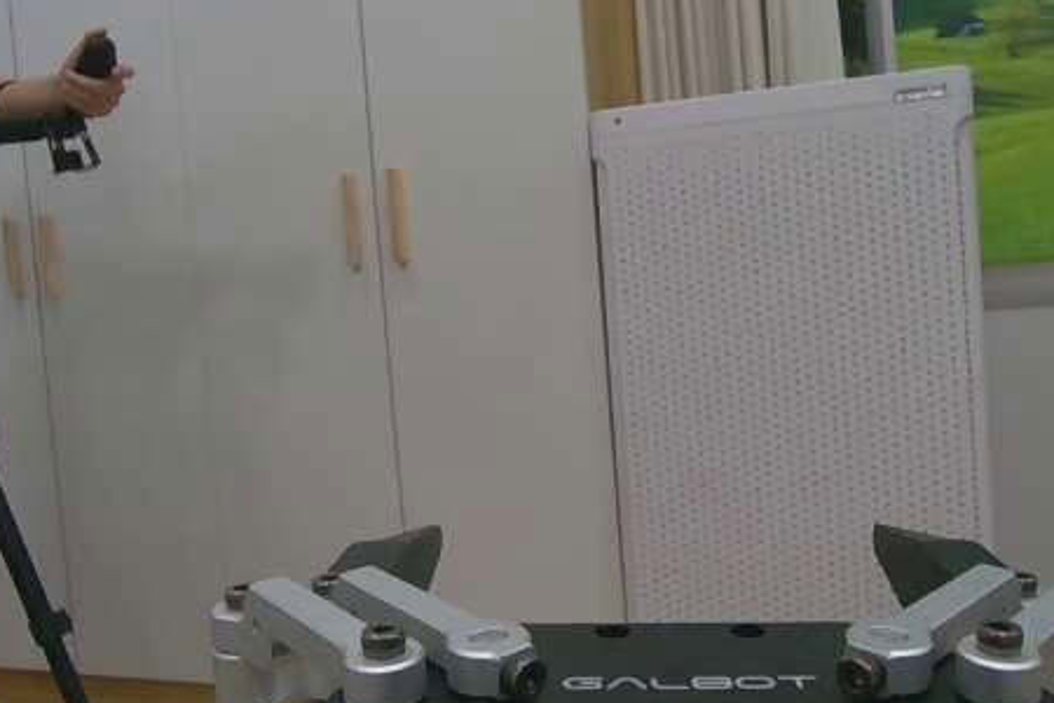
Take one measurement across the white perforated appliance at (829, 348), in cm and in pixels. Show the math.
Actual span ~ 53.9 cm
Opposite edges: (609, 364), (983, 337)
Apparent span = sqrt((983 - 609)**2 + (364 - 337)**2) = 375 px
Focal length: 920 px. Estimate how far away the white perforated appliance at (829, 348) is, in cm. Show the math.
Depth = focal length * actual span / apparent span = 920 * 53.9 / 375 = 132.2 cm
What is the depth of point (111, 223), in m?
1.73
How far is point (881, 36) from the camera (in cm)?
177.1
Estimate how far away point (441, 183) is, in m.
1.52
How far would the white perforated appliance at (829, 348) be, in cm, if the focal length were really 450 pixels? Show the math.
Depth = focal length * actual span / apparent span = 450 * 53.9 / 375 = 64.7 cm
